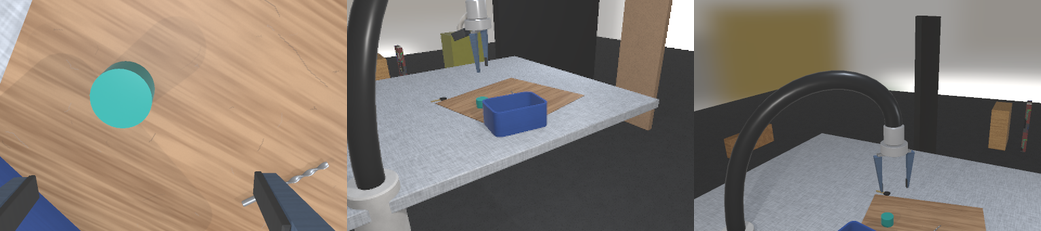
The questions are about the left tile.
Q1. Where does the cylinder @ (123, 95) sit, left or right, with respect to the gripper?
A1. left

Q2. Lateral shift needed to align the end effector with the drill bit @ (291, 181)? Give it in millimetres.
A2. 93 right

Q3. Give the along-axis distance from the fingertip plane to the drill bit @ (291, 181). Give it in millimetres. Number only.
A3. 106

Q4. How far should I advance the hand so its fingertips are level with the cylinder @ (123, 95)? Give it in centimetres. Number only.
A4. 8.4

